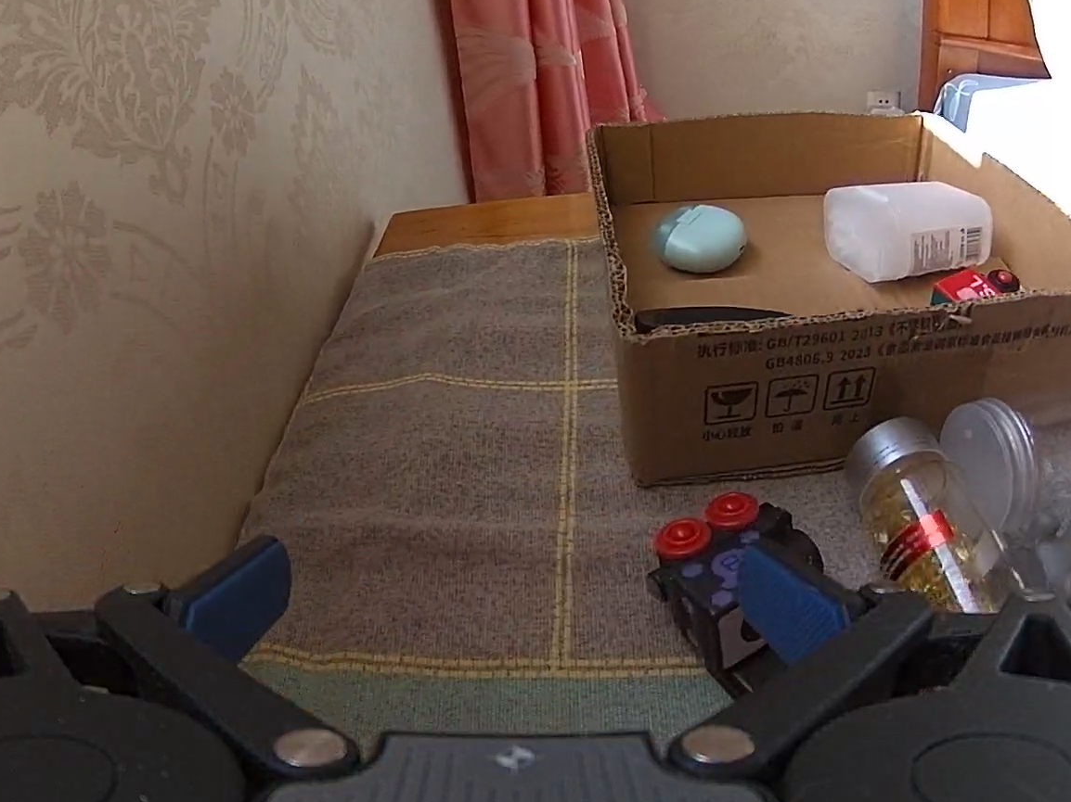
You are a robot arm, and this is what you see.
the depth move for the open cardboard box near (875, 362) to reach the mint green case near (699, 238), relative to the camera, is farther
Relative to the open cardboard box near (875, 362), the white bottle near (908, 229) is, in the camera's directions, 0.07 meters right, 0.07 meters up and 0.08 meters forward.
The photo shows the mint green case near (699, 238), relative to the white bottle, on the left.
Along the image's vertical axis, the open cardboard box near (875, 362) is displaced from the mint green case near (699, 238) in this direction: down.
